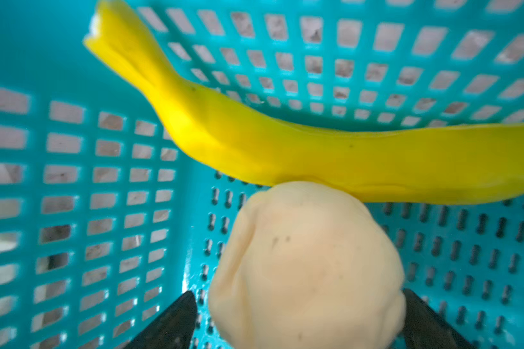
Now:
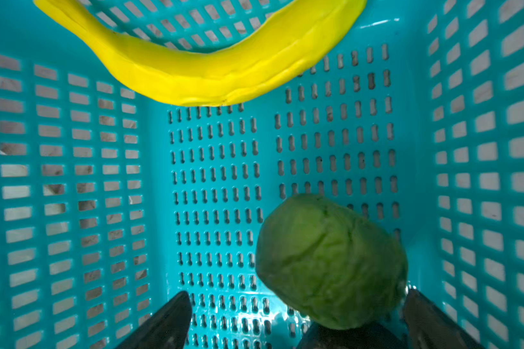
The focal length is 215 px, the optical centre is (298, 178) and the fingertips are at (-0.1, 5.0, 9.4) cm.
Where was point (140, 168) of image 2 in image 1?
[171, 212]
